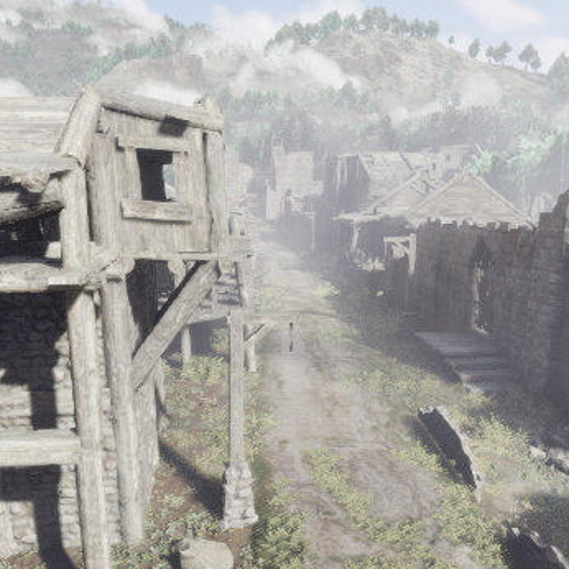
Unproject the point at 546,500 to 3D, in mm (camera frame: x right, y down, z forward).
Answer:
(6236, 5179, 12696)

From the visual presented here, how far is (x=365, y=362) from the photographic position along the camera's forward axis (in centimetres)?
2080

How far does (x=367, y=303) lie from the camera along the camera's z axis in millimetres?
31841

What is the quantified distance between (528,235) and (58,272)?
650 inches

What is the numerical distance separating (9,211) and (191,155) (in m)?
3.69

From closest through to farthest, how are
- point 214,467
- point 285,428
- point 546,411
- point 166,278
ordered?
1. point 214,467
2. point 285,428
3. point 546,411
4. point 166,278

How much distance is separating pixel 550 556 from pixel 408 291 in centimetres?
1533

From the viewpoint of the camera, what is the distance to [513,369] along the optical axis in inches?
784

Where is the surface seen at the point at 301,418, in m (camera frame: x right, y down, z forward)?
(0.50, 4.10, 15.93)

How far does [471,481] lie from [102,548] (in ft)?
28.8

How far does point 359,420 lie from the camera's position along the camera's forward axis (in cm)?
1594

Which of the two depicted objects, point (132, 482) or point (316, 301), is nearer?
point (132, 482)

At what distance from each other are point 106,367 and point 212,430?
5.63m

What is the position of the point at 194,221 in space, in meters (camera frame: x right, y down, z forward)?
(-1.79, -1.24, 10.37)

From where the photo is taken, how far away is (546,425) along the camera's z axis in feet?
53.6

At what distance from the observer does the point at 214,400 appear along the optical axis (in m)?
17.3

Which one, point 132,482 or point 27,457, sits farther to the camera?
point 132,482

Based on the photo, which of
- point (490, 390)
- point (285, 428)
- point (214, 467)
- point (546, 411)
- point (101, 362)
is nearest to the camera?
point (101, 362)

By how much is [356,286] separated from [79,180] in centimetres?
3128

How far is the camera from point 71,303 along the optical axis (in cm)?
800

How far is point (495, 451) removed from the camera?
1456 cm

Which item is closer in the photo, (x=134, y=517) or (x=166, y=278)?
(x=134, y=517)

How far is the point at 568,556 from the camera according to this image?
1068 centimetres
